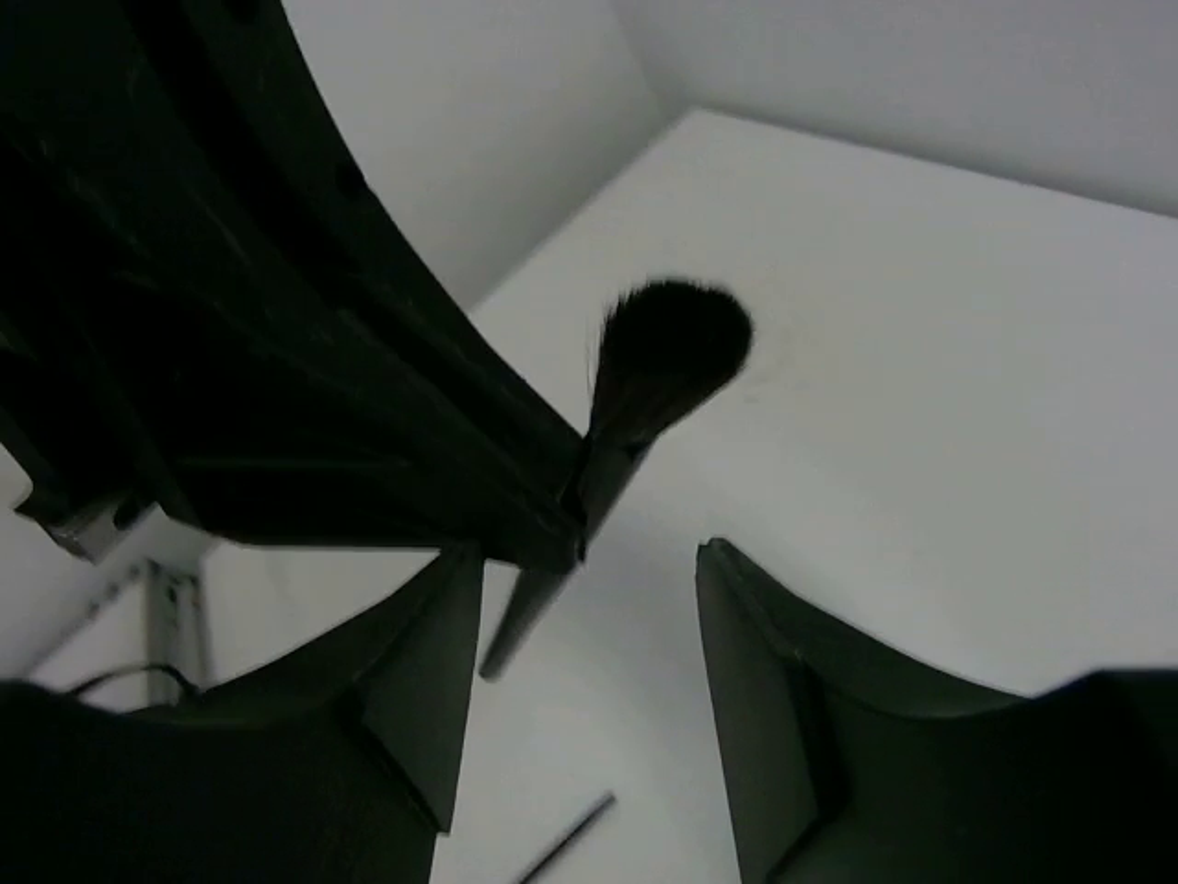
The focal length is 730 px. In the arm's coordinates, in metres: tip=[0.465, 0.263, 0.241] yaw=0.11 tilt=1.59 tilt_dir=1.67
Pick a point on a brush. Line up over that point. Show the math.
Brush: pixel (663, 356)
Going straight down, the gripper lands at: (588, 556)
Gap right in the image ≈ 0.038 m
Gap up in the image ≈ -0.005 m (measured in the arm's xy plane; from this camera angle, the point appears above the landing spot)
Image right, in the arm's axes = (cos(yaw), sin(yaw)) = (cos(0.11), sin(0.11)) = (0.994, 0.110)
Image up, in the arm's axes = (-sin(yaw), cos(yaw)) = (-0.110, 0.994)
Move = gap right · image right + gap up · image up = 0.038 · (0.994, 0.110) + (-0.005) · (-0.110, 0.994) = (0.038, -0.001) m
Target = tip + move = (0.465, 0.263) + (0.038, -0.001) = (0.503, 0.262) m
Distance to move = √(0.038² + (-0.001)²) = 0.038 m
Lined up to begin with (within 0.02 m)? 0.038 ≥ 0.02, so no
